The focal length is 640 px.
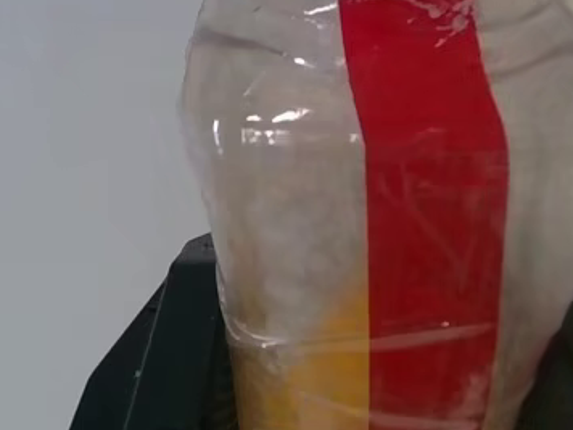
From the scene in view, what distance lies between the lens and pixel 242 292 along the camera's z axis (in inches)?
2.61

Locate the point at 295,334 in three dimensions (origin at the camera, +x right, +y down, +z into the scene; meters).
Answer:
(0.001, 0.012, 0.065)

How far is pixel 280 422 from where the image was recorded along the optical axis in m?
0.072

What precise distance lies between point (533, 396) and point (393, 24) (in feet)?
0.139

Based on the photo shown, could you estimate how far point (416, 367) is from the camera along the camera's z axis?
62 mm

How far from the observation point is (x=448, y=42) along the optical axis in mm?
61

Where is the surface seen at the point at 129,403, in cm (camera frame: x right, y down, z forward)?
(-1.5, 1.8, 6.2)

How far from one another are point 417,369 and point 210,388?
0.81 inches

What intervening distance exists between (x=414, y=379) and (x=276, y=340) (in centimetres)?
1.5

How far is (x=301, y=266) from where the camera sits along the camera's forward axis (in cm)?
6.2

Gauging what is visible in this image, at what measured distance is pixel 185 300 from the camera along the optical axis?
70 millimetres

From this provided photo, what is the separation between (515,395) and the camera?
68 millimetres

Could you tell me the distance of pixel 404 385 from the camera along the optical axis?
63 millimetres

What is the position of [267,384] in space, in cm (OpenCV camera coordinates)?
(-0.2, 1.8, 7.1)

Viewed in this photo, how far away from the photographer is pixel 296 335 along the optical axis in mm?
65
